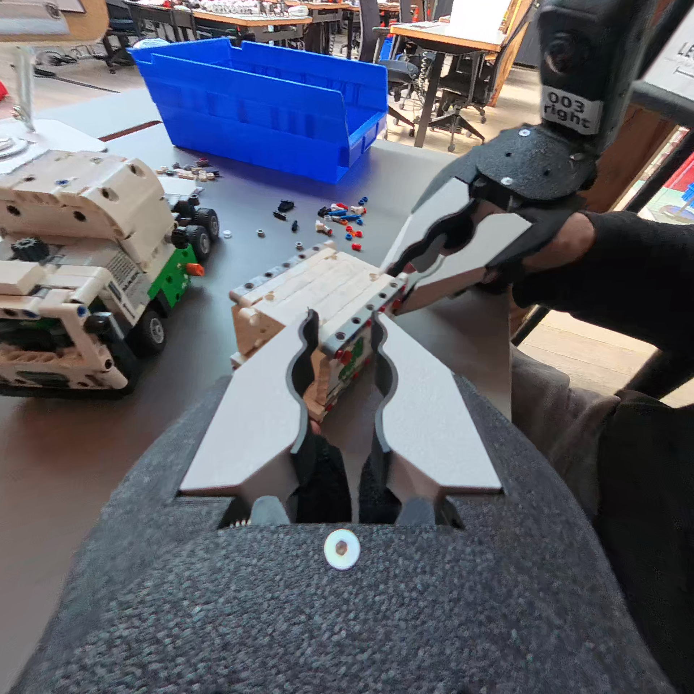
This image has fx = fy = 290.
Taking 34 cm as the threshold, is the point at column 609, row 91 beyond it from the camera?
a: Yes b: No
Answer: b
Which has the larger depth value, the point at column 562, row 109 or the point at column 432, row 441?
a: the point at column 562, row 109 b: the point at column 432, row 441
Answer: a
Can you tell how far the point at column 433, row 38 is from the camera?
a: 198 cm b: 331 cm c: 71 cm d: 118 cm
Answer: a
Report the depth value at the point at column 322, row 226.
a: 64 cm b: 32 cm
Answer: b
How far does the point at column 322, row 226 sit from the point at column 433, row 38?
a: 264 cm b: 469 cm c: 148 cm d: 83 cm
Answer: a
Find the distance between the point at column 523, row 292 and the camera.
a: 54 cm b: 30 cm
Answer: b
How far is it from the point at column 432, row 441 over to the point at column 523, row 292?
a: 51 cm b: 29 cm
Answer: b
